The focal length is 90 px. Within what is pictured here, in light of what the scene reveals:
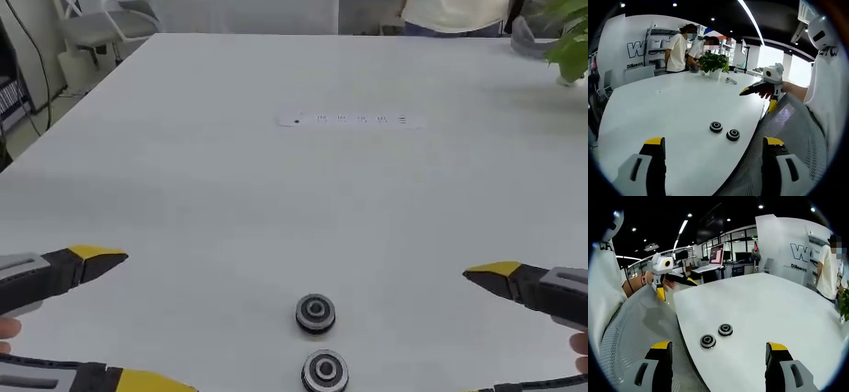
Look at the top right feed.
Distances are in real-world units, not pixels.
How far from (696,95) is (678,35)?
3.554 ft

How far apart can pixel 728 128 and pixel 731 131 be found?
0.037 m

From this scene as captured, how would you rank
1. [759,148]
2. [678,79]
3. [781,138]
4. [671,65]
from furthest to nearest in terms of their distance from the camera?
[671,65]
[678,79]
[759,148]
[781,138]

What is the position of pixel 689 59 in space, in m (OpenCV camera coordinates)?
(-0.445, -0.632, 1.218)

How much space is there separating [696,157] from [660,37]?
9.961ft

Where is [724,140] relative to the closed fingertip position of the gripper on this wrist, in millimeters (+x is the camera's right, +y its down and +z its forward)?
(22, 72, 139)

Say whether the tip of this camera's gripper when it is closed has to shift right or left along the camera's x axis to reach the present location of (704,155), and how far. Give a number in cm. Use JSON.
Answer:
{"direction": "left", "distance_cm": 3.7}

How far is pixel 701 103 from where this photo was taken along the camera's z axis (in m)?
0.447

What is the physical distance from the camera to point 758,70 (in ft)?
13.694

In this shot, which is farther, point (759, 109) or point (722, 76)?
point (722, 76)

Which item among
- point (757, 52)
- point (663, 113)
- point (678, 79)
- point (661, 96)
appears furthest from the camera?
point (757, 52)

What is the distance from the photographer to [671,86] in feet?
2.030

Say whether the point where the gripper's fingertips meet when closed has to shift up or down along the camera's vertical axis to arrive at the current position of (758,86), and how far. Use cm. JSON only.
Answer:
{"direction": "up", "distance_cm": 11.1}

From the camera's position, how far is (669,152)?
0.180 m

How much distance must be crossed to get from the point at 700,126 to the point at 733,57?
5.126 m

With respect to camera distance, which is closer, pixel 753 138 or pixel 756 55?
pixel 753 138

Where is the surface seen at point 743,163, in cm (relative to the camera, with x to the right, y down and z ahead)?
(7.8, 18.3, 19.0)

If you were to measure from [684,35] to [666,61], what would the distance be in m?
0.498

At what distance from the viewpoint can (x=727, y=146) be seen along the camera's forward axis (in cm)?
23.4

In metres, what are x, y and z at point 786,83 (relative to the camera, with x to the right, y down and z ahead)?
(0.289, -0.065, 0.270)

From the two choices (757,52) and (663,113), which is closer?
(663,113)

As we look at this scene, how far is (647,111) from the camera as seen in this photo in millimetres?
306

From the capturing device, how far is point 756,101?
21.76 inches

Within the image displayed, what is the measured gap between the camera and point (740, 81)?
1052mm

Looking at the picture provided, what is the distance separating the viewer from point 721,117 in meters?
0.364

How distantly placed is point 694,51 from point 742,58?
15.520 ft

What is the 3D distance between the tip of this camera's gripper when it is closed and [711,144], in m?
0.142
